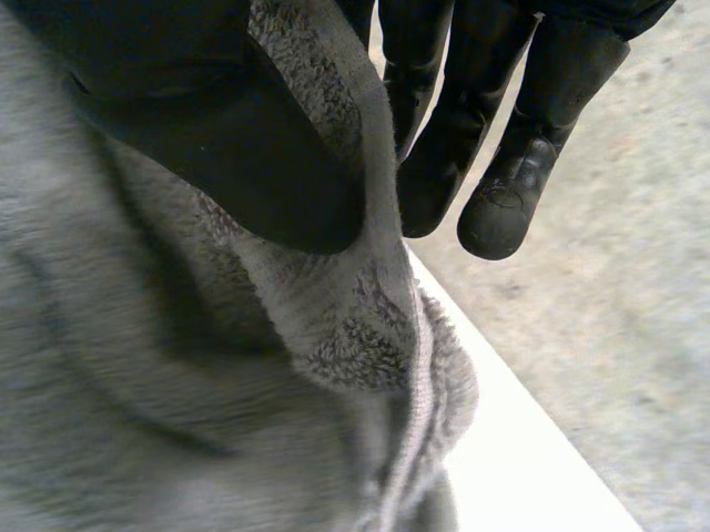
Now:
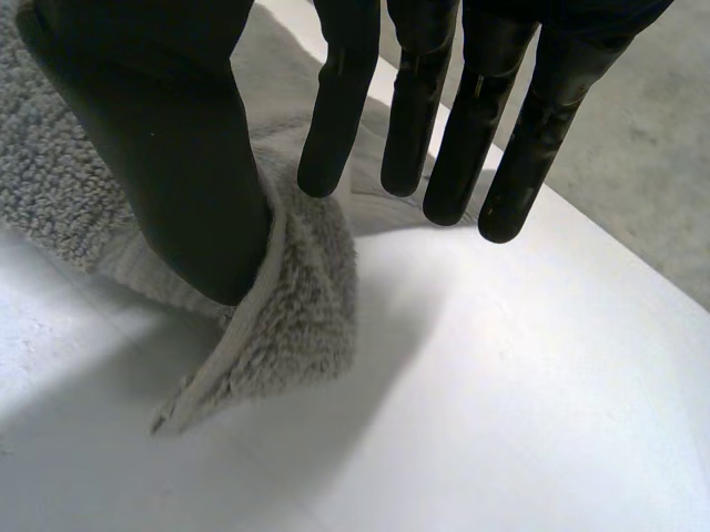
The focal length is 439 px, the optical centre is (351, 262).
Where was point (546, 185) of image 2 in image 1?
[551, 423]
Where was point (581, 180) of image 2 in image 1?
[586, 427]
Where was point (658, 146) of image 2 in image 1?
[664, 418]
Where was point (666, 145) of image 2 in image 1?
[671, 419]
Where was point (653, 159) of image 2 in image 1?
[658, 428]
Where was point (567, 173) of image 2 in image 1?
[573, 416]
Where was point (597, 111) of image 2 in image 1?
[610, 368]
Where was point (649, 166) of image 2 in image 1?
[653, 434]
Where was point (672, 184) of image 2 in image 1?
[674, 458]
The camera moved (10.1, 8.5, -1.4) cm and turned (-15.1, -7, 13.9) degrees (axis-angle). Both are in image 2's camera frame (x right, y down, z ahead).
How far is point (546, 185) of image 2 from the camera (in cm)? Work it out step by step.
Match in image 1: (551, 423)
Lens distortion: small
Without the rotation = (551, 423) rotated by (15.1, 7, -13.9) degrees = (629, 249)
Parallax in x = 629 − 546 = 83 px
Pixels from centre = 629 − 351 = 278 px
Depth = (focal length × move right − pixels from centre × move ahead) / parallax = (439 × 10.1 − 278 × (-1.4)) / 83 = (4433.9 − (-389.2)) / 83 = 4823.1 / 83 = 58.1 cm
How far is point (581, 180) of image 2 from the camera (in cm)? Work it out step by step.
Match in image 1: (586, 427)
Lens distortion: small
Without the rotation = (586, 427) rotated by (15.1, 7, -13.9) degrees = (668, 245)
Parallax in x = 668 − 581 = 87 px
Pixels from centre = 668 − 351 = 317 px
Depth = (focal length × move right − pixels from centre × move ahead) / parallax = (439 × 10.1 − 317 × (-1.4)) / 87 = (4433.9 − (-443.8)) / 87 = 4877.7 / 87 = 56.1 cm
